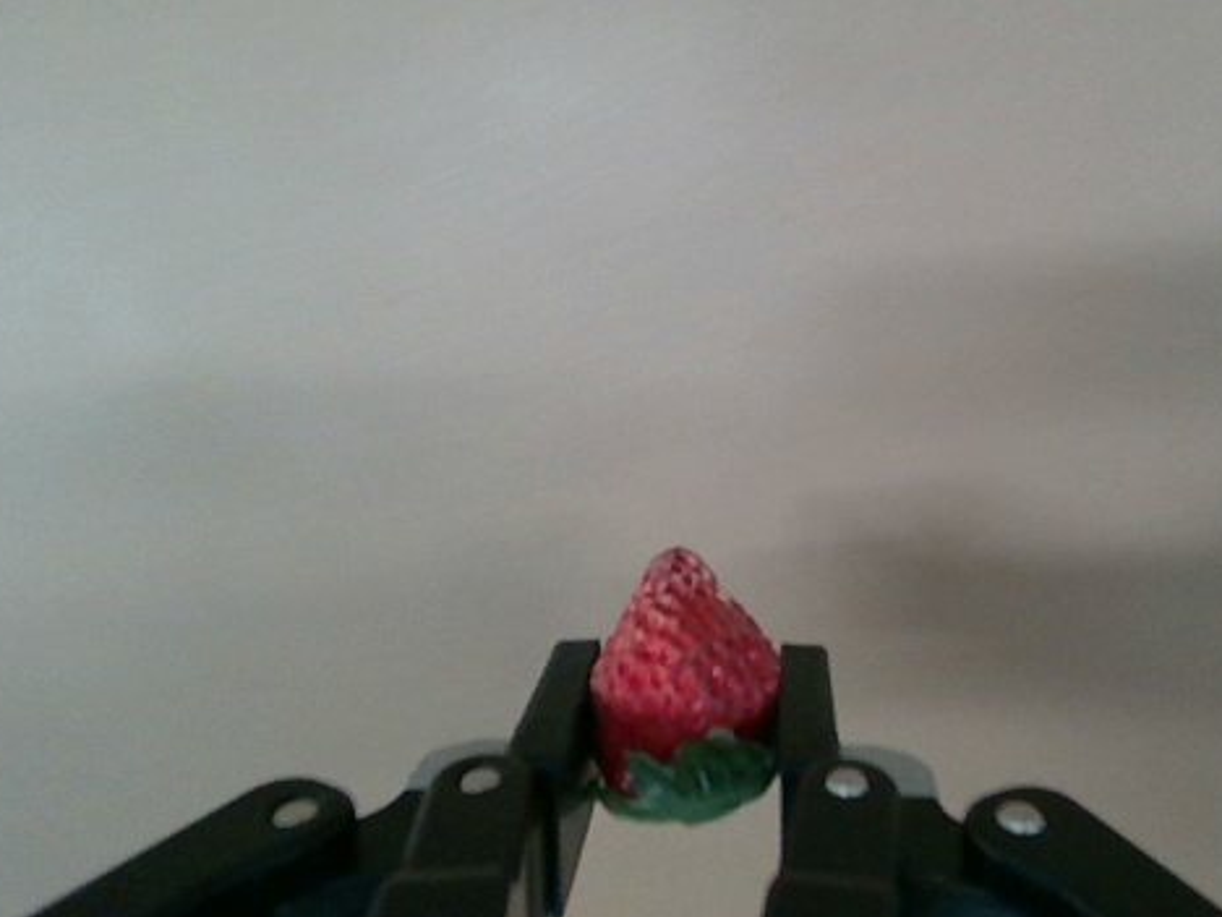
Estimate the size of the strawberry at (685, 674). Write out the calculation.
True size ≈ 3.8 cm
Edges: (675, 818), (694, 552)
Size in the image = √((694 − 675)² + (818 − 552)²) = 267 px
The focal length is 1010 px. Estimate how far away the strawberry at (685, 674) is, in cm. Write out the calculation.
Distance from the camera = focal length × true size ÷ size in the image = 1010 × 3.8 ÷ 267 = 14.4 cm
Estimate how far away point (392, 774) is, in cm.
26.3
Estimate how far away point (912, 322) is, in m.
0.22
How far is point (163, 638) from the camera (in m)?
0.27
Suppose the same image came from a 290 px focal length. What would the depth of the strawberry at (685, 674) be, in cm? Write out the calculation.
Distance from the camera = focal length × true size ÷ size in the image = 290 × 3.8 ÷ 267 = 4.1 cm
